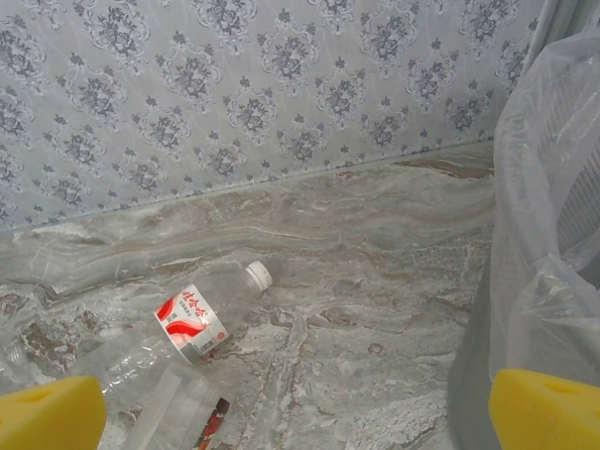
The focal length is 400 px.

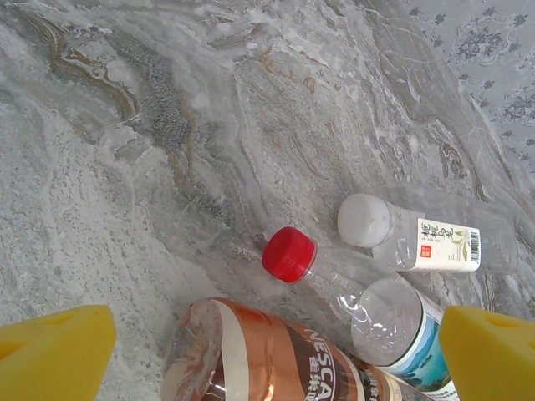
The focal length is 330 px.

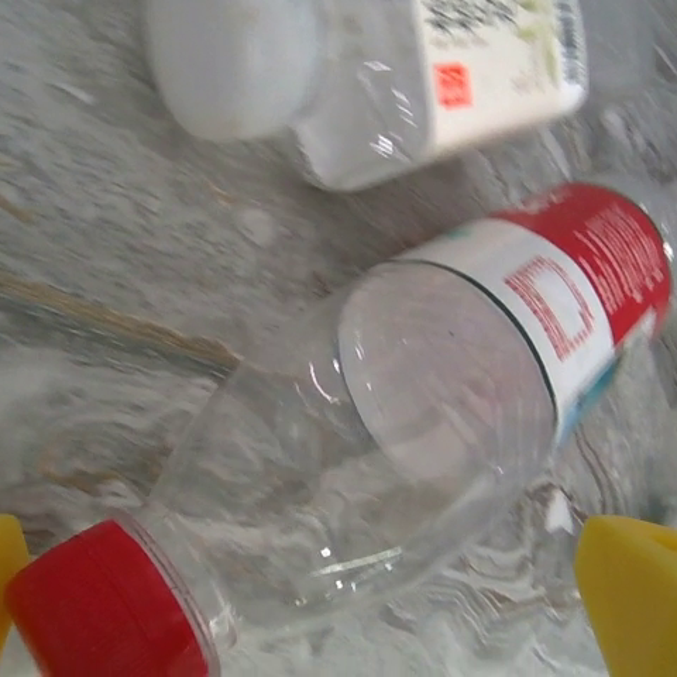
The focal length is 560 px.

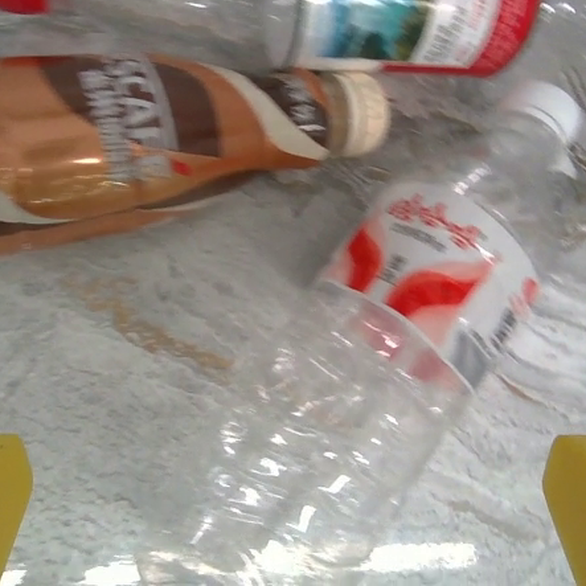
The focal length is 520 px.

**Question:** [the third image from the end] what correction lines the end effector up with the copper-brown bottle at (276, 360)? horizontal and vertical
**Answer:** 0.0 cm to the right, 6.3 cm down

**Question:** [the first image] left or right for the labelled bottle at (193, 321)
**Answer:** Left

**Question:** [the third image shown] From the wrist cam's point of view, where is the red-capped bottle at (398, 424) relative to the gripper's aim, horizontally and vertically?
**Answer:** 2.0 cm to the right, 0.7 cm up

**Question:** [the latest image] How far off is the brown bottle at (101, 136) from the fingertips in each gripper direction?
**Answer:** 5.2 cm to the left, 4.3 cm up, 7.8 cm forward

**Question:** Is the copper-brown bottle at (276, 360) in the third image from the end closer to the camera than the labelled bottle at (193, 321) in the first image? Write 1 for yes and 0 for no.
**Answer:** 1

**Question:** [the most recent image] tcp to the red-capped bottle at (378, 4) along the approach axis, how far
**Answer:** 12.9 cm

